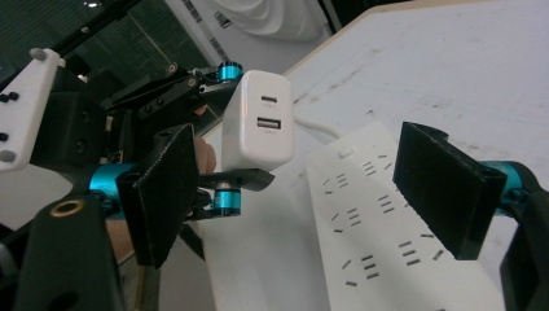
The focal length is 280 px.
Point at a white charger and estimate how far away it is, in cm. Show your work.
Location: (258, 117)
Opposite edges: (257, 70), (257, 167)
Span in pixels = 167 - 70 = 97 px
Physical span ≈ 5.2 cm
Distance = focal length · physical span / span in pixels = 280 · 5.2 / 97 = 15.0 cm
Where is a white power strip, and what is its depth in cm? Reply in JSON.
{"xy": [394, 271], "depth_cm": 16.8}
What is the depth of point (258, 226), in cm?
30.9
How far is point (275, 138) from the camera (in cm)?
14.1
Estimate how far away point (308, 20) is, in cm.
173.1
